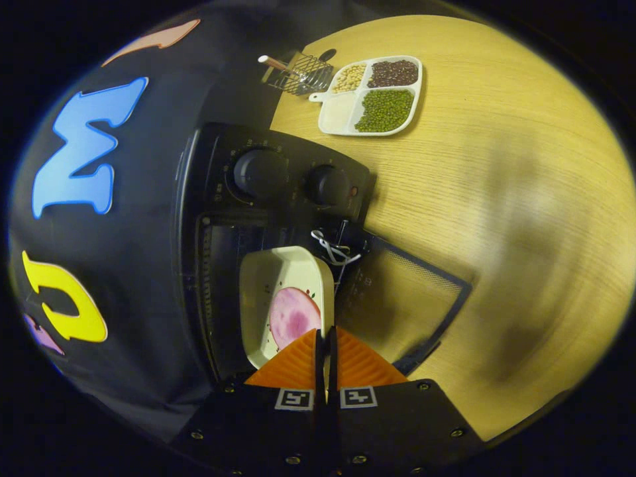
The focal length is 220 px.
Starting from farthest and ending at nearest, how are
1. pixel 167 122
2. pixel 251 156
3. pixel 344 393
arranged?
1. pixel 167 122
2. pixel 251 156
3. pixel 344 393

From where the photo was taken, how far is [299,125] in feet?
1.108

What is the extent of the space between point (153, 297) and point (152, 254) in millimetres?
165

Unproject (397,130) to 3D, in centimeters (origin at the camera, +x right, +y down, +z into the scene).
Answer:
(8.1, -12.8, 18.3)

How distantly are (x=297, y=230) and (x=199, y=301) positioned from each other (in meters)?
0.109

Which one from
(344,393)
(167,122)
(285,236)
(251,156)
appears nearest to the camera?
(344,393)

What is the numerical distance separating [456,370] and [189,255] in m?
0.285

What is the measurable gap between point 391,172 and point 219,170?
177 mm

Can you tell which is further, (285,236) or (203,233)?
(285,236)

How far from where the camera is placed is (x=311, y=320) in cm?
15.1

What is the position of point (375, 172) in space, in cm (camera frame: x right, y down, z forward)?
(6.7, -8.8, 23.3)

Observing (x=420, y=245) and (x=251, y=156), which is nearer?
(x=251, y=156)

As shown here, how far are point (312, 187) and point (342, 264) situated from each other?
0.085 meters

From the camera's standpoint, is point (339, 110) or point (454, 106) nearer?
point (454, 106)

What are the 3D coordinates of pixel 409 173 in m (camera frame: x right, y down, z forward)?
(0.096, -0.078, 0.199)

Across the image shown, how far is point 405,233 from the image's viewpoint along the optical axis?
21.1cm

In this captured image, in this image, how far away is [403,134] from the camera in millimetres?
197

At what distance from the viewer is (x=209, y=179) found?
116mm

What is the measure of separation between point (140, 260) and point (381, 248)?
0.487m

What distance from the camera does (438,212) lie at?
0.592ft

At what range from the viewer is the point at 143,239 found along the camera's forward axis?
1.079 ft

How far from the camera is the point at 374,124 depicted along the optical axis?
212 millimetres

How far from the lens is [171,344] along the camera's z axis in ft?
1.488
